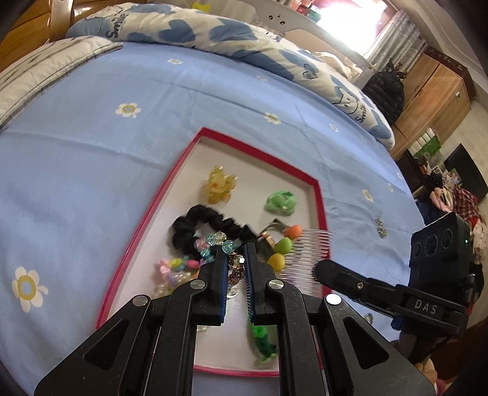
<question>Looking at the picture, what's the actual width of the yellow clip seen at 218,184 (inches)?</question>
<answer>approx. 1.2 inches</answer>
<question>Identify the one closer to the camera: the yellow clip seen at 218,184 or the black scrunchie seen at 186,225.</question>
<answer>the black scrunchie</answer>
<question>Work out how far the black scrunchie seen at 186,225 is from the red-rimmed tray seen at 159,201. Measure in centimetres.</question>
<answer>approx. 3.9 centimetres</answer>
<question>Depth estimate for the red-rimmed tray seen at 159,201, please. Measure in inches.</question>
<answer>approx. 7.1 inches</answer>
